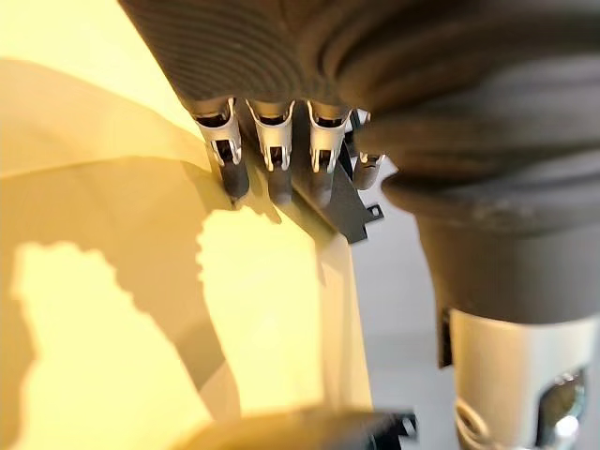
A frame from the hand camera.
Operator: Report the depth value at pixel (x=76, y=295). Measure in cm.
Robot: About 6.5 cm.
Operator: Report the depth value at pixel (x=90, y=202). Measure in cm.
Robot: About 7.4 cm.
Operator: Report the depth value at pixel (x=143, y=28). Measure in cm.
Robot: About 6.1 cm.
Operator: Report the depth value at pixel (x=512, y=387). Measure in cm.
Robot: About 4.2 cm.
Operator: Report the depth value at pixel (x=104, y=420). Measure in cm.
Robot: About 6.4 cm.
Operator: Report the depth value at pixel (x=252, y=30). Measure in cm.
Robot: About 6.0 cm.
